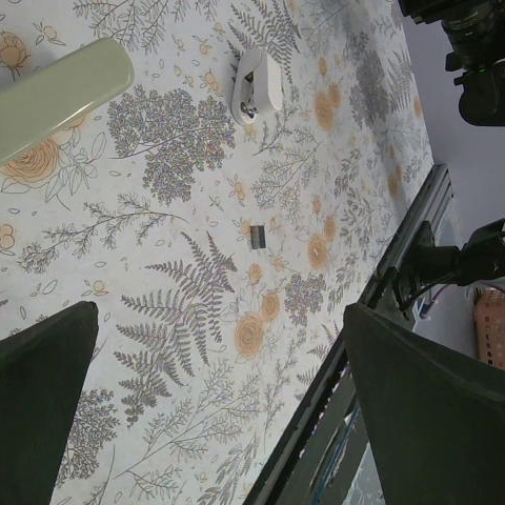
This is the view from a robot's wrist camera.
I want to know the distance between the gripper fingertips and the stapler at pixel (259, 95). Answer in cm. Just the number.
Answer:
25.6
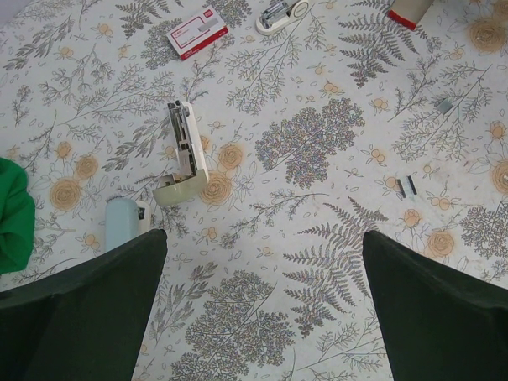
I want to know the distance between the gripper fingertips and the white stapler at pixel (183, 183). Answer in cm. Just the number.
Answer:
13.7
